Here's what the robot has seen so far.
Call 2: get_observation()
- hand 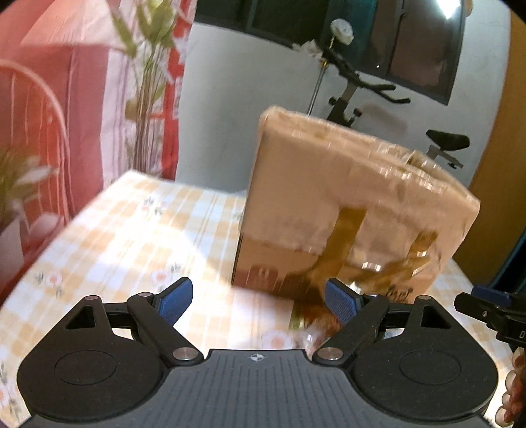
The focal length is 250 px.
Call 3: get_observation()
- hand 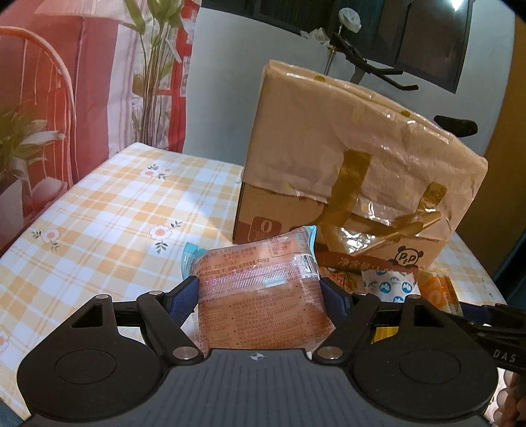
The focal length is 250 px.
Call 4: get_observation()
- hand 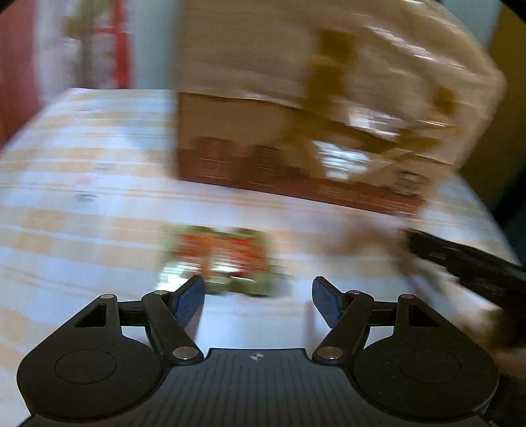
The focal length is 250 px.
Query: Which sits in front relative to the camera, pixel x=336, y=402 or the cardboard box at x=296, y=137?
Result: pixel x=336, y=402
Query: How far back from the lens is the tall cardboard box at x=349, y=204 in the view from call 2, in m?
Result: 0.238
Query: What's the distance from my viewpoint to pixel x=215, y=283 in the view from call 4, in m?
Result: 0.156
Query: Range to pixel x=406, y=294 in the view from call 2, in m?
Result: 0.303
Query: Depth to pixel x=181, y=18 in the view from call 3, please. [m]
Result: 0.505
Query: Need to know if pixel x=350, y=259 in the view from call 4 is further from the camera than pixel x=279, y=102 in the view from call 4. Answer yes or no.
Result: yes
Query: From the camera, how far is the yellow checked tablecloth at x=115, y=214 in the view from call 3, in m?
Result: 0.314
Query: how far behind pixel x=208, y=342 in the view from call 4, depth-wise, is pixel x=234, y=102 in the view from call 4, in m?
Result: 0.021
